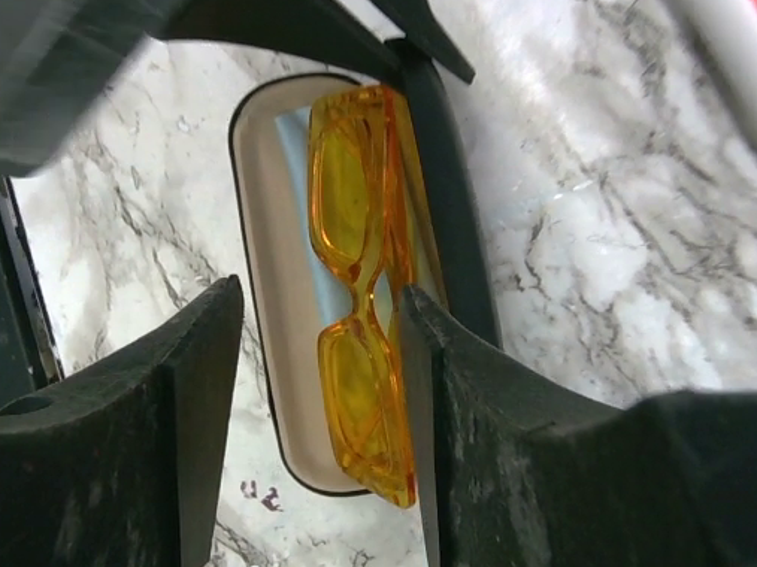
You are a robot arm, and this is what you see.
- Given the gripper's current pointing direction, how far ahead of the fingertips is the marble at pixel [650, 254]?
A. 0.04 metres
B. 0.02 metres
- A. 0.04 metres
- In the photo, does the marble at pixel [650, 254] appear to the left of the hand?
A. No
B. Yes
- A. No
